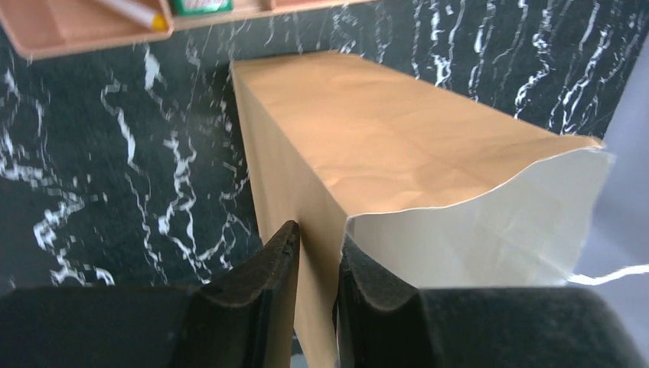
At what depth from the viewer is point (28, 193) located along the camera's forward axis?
0.298 m

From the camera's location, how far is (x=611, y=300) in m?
0.710

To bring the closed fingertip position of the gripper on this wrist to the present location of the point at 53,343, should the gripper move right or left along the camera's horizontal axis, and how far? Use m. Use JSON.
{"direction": "left", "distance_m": 0.022}

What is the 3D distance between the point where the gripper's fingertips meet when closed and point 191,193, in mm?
248

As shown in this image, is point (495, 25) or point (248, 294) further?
point (495, 25)

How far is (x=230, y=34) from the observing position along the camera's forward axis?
0.981 feet

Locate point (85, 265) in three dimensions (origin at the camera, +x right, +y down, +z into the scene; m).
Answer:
(-0.250, 0.084, 0.350)

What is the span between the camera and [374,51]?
359mm

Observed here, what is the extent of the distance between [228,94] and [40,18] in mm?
145

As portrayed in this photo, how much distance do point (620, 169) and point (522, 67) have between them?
0.373 m

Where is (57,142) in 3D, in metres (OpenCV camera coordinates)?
(-0.230, -0.039, 0.288)

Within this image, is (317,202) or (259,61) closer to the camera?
(317,202)

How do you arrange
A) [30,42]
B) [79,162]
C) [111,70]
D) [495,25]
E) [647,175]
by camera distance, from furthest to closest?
[647,175]
[495,25]
[79,162]
[111,70]
[30,42]

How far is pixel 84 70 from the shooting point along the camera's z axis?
270mm

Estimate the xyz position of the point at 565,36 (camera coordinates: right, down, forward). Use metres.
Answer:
(0.344, -0.209, 0.453)

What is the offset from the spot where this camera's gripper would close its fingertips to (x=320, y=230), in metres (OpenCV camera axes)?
(0.003, -0.001, -0.021)

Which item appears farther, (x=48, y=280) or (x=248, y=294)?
(x=48, y=280)

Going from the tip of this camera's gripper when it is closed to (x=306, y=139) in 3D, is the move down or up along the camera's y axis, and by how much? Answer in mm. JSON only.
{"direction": "up", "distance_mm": 39}

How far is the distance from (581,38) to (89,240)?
67.9 centimetres

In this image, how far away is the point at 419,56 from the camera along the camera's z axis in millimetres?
382

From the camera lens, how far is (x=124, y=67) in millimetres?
280

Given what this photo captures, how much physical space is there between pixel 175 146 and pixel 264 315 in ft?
0.986

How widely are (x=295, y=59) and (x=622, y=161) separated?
68.0 cm

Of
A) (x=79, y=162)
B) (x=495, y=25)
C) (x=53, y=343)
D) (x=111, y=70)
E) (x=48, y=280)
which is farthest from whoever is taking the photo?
(x=495, y=25)

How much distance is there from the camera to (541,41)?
1.446ft

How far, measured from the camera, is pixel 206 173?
0.353m
